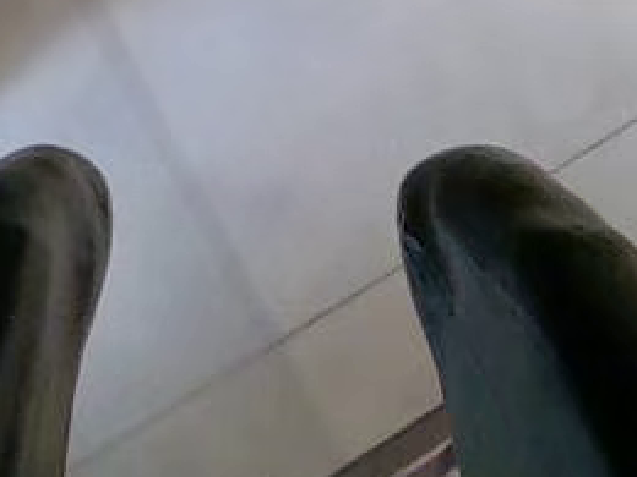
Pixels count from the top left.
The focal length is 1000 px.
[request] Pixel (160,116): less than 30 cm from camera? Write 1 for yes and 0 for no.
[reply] 0
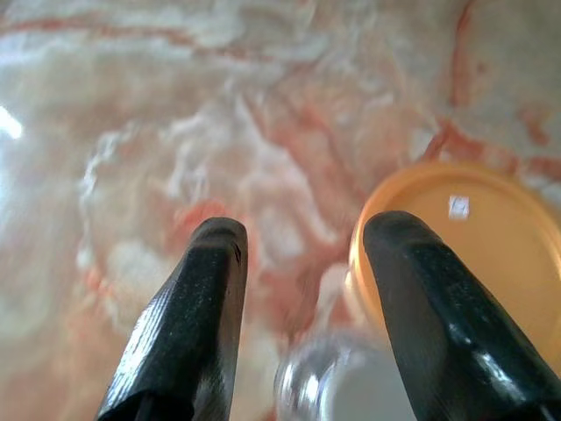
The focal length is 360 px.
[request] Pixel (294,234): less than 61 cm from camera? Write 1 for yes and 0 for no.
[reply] 1
